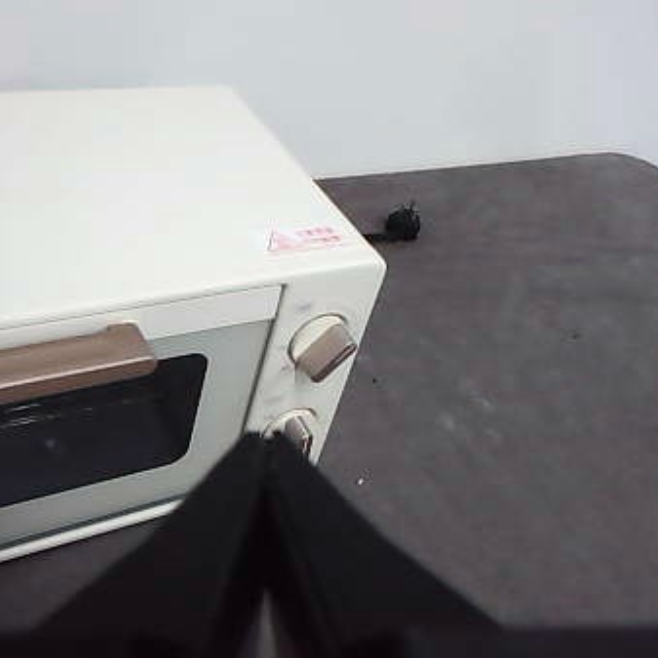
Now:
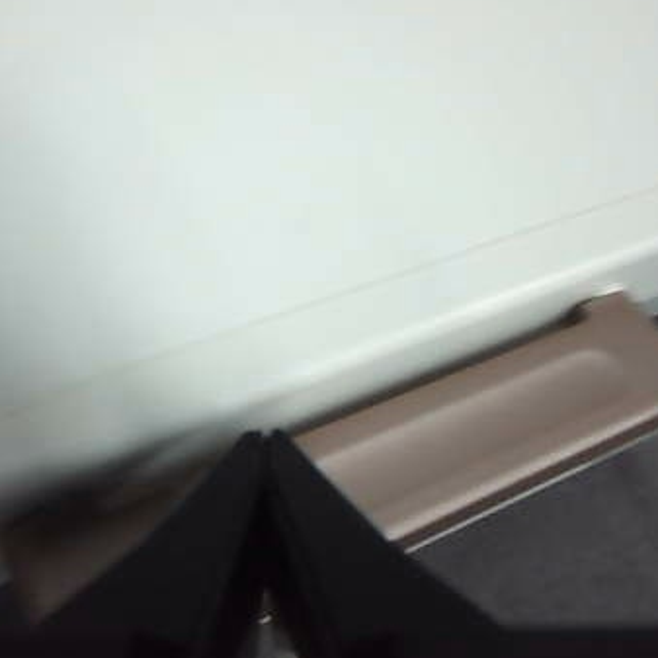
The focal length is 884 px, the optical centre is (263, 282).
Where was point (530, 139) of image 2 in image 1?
[99, 257]
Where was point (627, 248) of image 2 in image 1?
[124, 298]
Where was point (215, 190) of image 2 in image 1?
out of view
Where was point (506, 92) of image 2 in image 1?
[98, 239]
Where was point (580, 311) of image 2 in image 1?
[108, 328]
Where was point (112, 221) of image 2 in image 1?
out of view
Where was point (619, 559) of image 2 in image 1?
hidden
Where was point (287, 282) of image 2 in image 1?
out of view
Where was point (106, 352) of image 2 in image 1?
out of view
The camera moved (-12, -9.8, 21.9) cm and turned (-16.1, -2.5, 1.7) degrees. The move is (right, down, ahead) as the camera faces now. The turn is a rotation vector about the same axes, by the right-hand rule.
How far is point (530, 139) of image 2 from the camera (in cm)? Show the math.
Same point in image 1: (99, 257)
Lens distortion: small
Corrected for the turn = (99, 257) rotated by (16.1, 2.5, -1.7) degrees = (127, 5)
Shift in x = 127 - 530 = -403 px
Pixels from centre = 127 - 263 = -136 px
Depth = (focal length × move right - pixels from centre × move ahead) / shift = (884 × (-12) - (-136) × 21.9) / (-403) = (-10608 - (-2978.4)) / (-403) = -7629.6 / (-403) = 18.9 cm
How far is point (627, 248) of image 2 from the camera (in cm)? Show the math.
Same point in image 1: (124, 298)
Lens distortion: small
Corrected for the turn = (124, 298) rotated by (16.1, 2.5, -1.7) degrees = (156, 49)
Shift in x = 156 - 627 = -471 px
Pixels from centre = 156 - 263 = -107 px
Depth = (focal length × move right - pixels from centre × move ahead) / shift = (884 × (-12) - (-107) × 21.9) / (-471) = (-10608 - (-2343.3)) / (-471) = -8264.7 / (-471) = 17.5 cm
